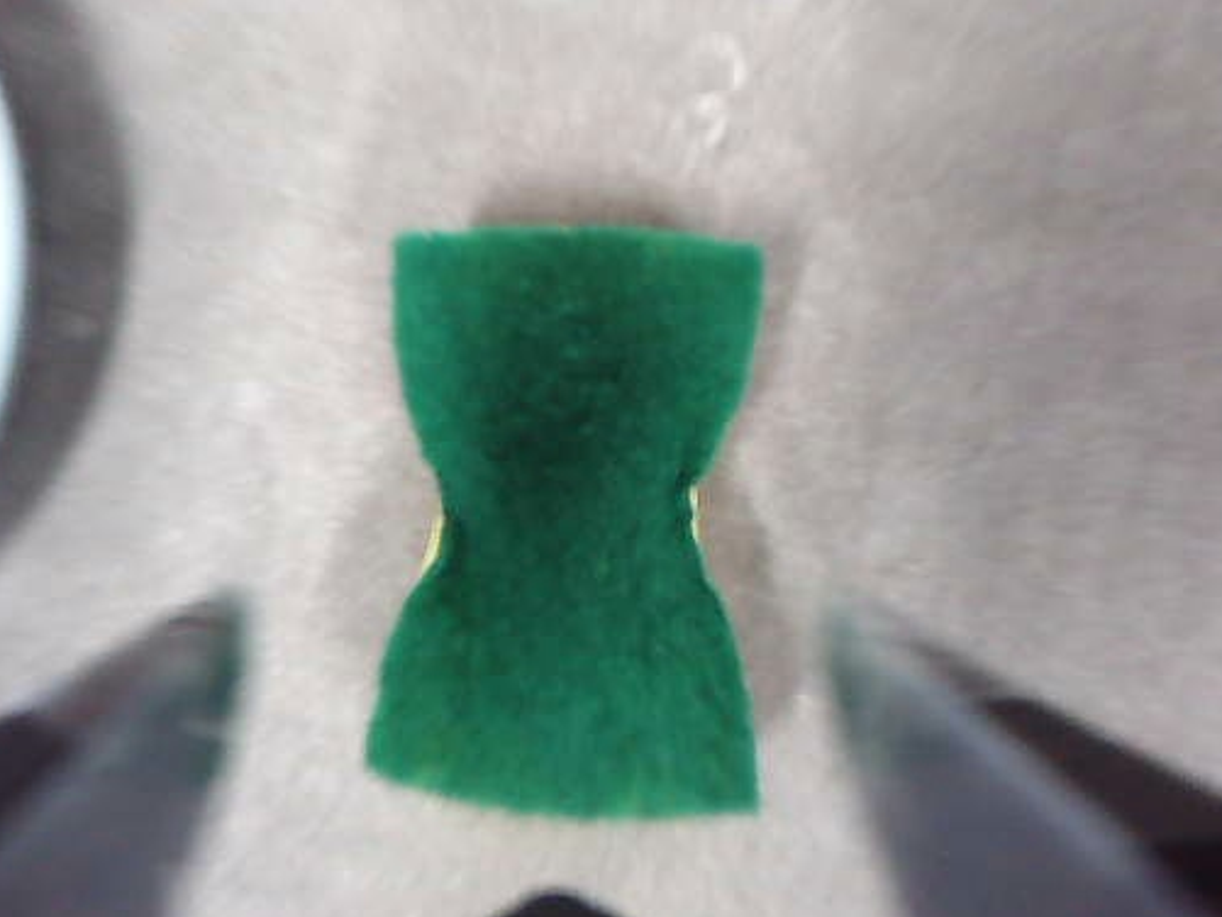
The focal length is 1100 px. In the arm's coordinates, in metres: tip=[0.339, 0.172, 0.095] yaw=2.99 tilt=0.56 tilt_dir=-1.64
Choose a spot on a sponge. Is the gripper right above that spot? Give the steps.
Sponge: at (559, 676)
Spot straight below the gripper: (551, 610)
Gap right in the picture ≈ 0.002 m
Gap up in the picture ≈ -0.011 m
Picture right, in the arm's axes = (cos(yaw), sin(yaw)) = (cos(2.99), sin(2.99)) = (-0.989, 0.151)
Picture up, in the arm's axes = (-sin(yaw), cos(yaw)) = (-0.151, -0.989)
Move = gap right · picture right + gap up · picture up = 0.002 · (-0.989, 0.151) + (-0.011) · (-0.151, -0.989) = (0.000, 0.011) m
New position = tip + move = (0.339, 0.172) + (0.000, 0.011) = (0.339, 0.183) m
Distance to move = √(0.000² + 0.011²) = 0.011 m
Lined up (within 0.02 m)? 0.011 < 0.02, so yes
